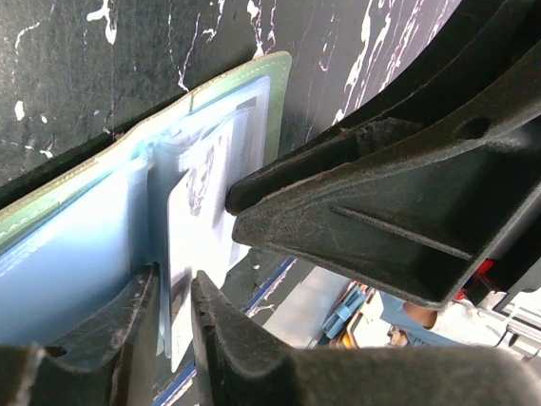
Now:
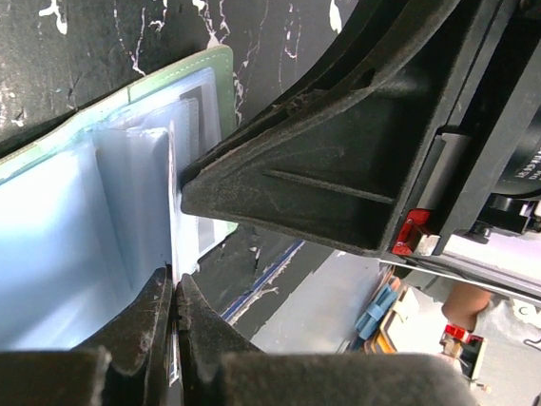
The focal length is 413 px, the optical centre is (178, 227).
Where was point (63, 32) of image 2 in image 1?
[110, 42]
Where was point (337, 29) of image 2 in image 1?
[365, 40]
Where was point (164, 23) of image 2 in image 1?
[216, 32]
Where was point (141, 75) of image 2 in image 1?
[185, 91]
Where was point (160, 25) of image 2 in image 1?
[212, 34]
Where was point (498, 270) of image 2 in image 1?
hidden
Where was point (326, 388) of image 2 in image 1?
on the gripper
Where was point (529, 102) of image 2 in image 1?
out of view
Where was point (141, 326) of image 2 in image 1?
on the gripper
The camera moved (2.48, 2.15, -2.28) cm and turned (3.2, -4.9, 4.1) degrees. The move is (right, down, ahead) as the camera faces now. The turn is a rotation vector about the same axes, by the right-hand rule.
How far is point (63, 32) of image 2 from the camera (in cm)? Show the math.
Match in image 1: (110, 42)
Lens distortion: small
Corrected for the turn = (110, 42) rotated by (-3.2, 4.9, -4.1) degrees = (135, 75)
Disparity in x = 135 - 63 = 72 px
Pixels from centre = 135 - 178 = -43 px
Depth = (focal length * move right - pixels from centre * move ahead) / disparity = (413 * 2.48 - (-43) * (-2.28)) / 72 = (1024.24 - 98.04) / 72 = 926.2 / 72 = 12.9 cm
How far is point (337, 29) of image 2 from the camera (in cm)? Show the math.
Match in image 1: (365, 40)
Lens distortion: small
Corrected for the turn = (365, 40) rotated by (-3.2, 4.9, -4.1) degrees = (390, 46)
Disparity in x = 390 - 337 = 53 px
Pixels from centre = 390 - 178 = 212 px
Depth = (focal length * move right - pixels from centre * move ahead) / disparity = (413 * 2.48 - 212 * (-2.28)) / 53 = (1024.24 - (-483.36)) / 53 = 1507.6 / 53 = 28.4 cm
